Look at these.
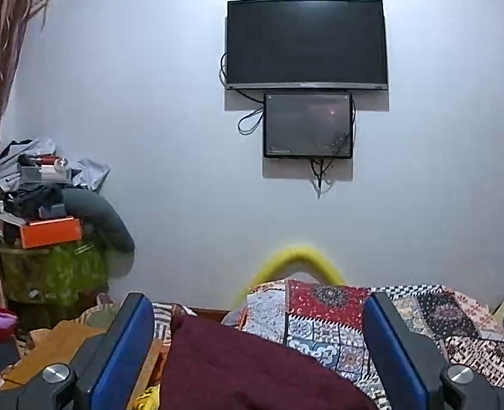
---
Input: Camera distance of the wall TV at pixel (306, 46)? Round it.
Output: Close to 5 feet.
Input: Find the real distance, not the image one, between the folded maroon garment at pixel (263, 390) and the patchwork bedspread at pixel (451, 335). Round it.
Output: 2 feet
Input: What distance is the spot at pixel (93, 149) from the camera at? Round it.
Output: Close to 6 feet.
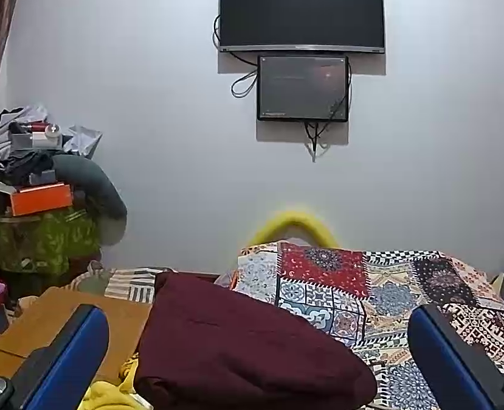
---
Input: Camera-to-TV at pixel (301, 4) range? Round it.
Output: 5 feet, roughly.
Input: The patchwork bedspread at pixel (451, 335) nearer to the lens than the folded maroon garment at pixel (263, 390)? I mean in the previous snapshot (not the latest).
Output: no
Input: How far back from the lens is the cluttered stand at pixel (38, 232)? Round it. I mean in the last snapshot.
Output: It's about 5 feet away.
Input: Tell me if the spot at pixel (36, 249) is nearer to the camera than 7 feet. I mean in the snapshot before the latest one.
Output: yes
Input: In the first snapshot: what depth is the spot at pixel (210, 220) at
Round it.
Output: Somewhere near 6 feet.
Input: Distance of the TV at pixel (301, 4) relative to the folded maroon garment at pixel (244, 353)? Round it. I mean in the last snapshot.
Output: Around 5 feet, point to point.
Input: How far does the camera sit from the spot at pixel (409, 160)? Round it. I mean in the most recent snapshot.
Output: I'd estimate 5 feet.
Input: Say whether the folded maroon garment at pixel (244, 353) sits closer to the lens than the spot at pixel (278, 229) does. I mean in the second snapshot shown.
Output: yes
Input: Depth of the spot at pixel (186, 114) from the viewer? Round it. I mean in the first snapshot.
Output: Approximately 6 feet.
